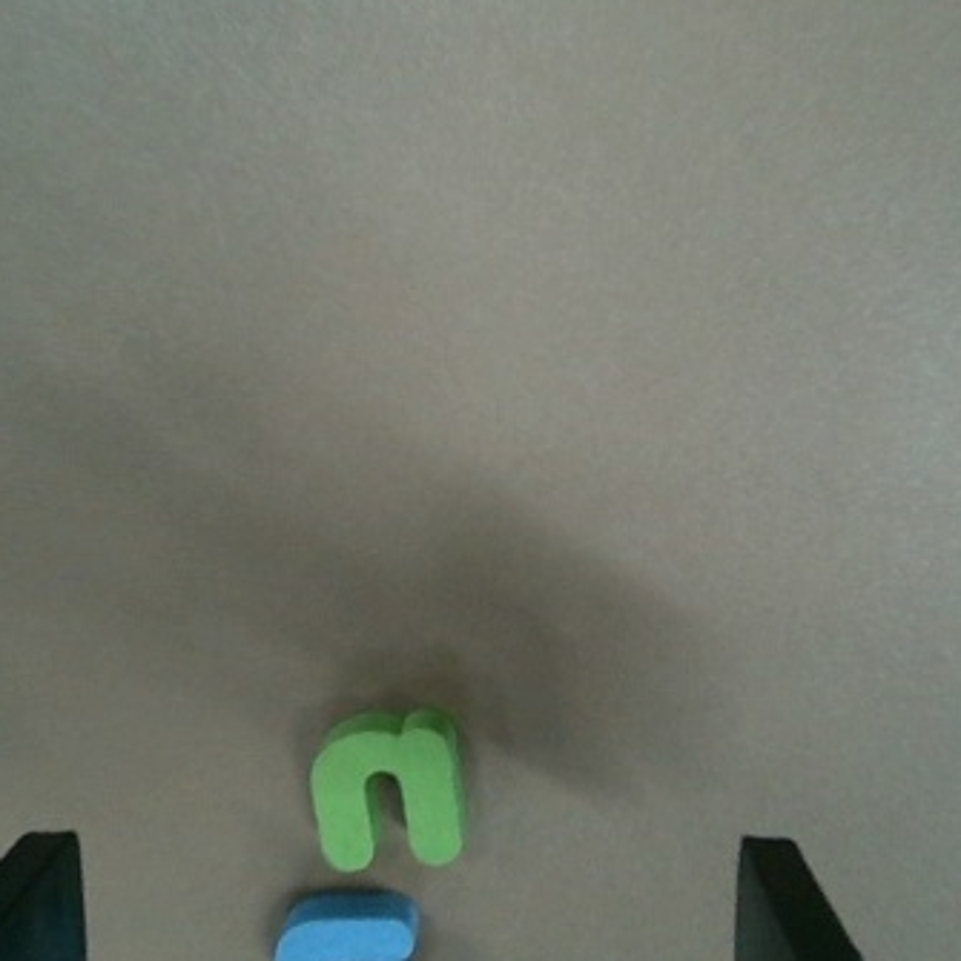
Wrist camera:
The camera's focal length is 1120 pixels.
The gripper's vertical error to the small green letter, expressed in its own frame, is 2 cm up.
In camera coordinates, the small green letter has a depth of 17 cm.
